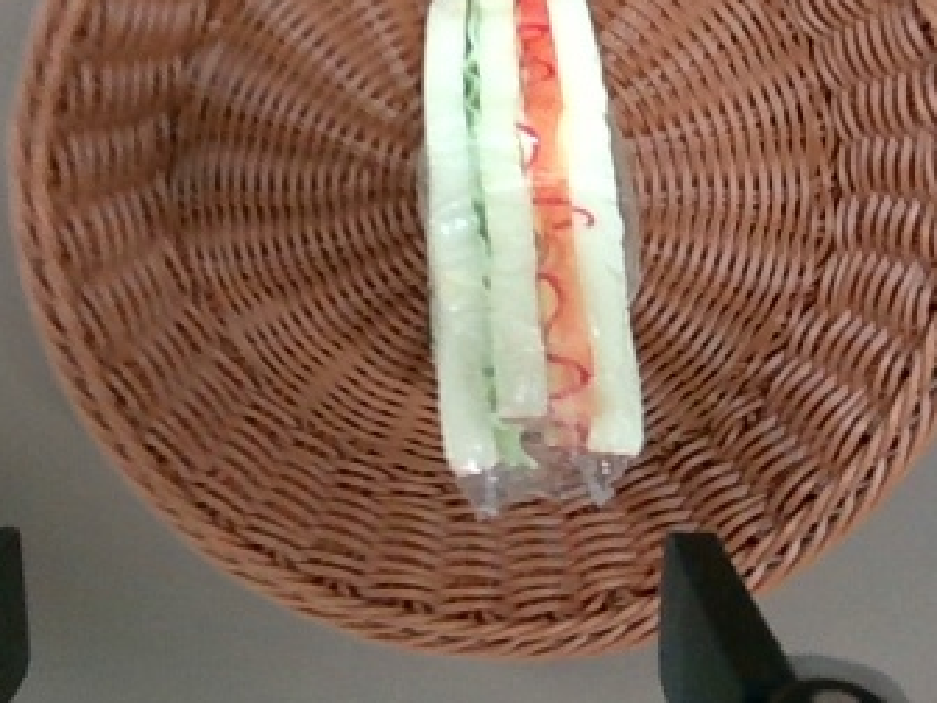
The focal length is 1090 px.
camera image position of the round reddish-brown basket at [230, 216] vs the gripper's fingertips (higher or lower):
Higher.
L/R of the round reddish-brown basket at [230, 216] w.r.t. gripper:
Left.
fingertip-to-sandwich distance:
0.127 m.
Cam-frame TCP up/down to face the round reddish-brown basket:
Up.
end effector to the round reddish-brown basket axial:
0.210 m.
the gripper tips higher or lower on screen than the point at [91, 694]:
Higher.
